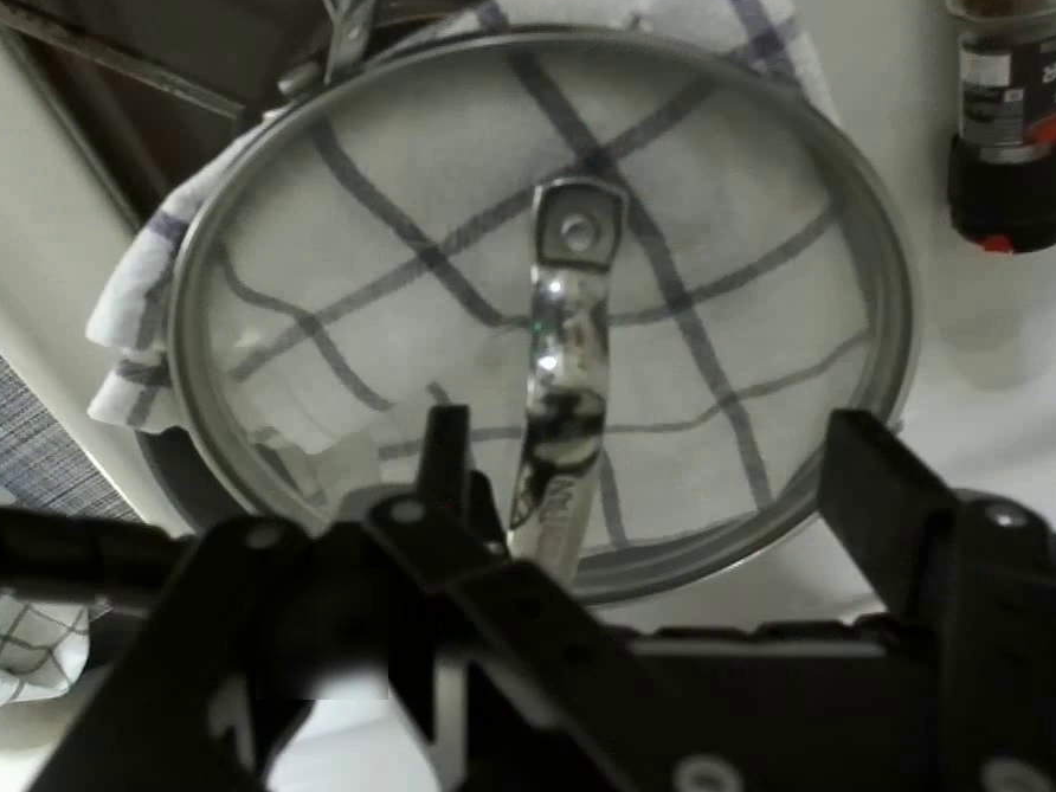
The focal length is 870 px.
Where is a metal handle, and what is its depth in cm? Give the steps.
Location: (570, 353)
Edges: (527, 378), (608, 384)
Size in pixels = sqrt((608 - 527)**2 + (384 - 378)**2) = 81 px
Physical size ~ 1.6 cm
Depth = focal length * physical size / size in pixels = 870 * 1.6 / 81 = 17.2 cm
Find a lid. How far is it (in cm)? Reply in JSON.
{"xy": [483, 282], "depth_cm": 18.3}
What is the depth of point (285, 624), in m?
0.109
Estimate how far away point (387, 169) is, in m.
0.167
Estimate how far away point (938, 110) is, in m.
0.311
